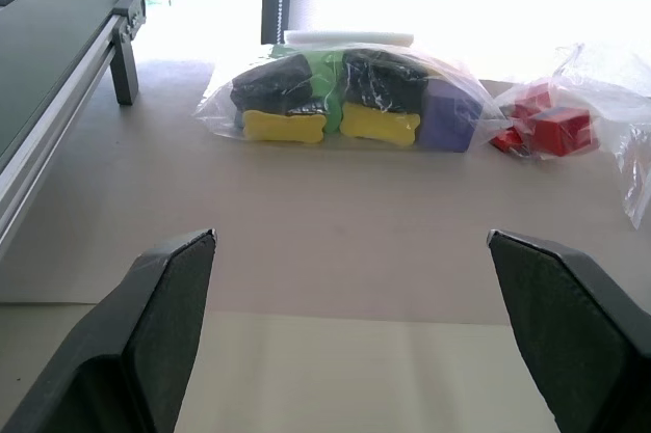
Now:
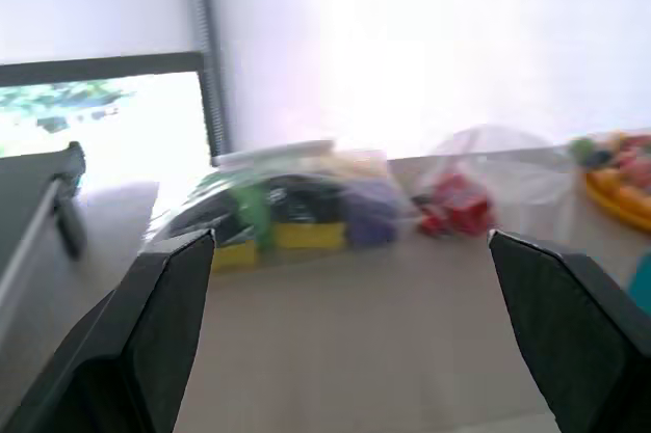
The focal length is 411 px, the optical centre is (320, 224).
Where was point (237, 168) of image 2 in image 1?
[305, 45]
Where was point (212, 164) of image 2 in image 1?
[277, 42]
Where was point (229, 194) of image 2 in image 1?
[304, 58]
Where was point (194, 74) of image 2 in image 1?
out of view
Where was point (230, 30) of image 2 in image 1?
out of view
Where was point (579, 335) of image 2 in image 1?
on the gripper
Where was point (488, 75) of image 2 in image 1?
[588, 1]
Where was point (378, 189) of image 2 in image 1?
[466, 84]
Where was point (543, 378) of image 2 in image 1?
on the gripper
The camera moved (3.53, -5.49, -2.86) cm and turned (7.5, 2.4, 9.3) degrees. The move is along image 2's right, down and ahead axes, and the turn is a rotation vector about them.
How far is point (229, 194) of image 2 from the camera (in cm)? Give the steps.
Match in image 1: (304, 58)
Lens distortion: small
With the camera's turn undone = (304, 58) rotated by (-7.5, -2.4, -9.3) degrees = (266, 123)
Disparity in y = 123 - 194 = -71 px
Pixels from centre = 123 - 224 = -101 px
Depth = (focal length * move down - pixels from centre * move ahead) / disparity = (411 * (-5.49) - (-101) * (-2.86)) / (-71) = (-2256.39 - 288.86) / (-71) = -2545.25 / (-71) = 35.8 cm
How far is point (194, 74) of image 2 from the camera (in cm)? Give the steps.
Match in image 1: out of view, so can't triangulate
Estimated depth ≈ 65.1 cm
